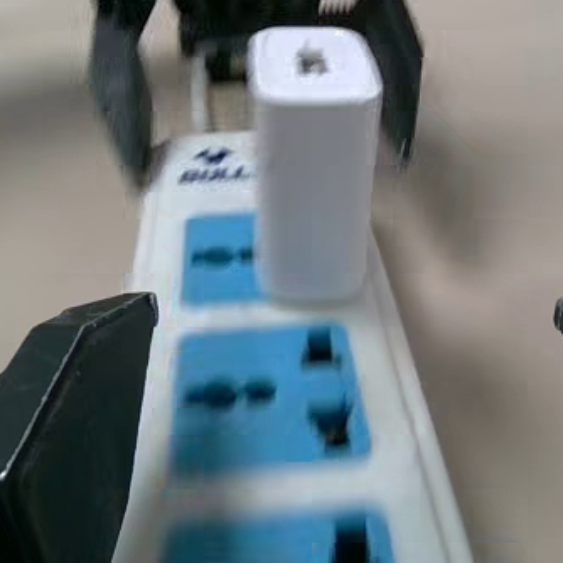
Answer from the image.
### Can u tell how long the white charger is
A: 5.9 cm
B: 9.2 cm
A

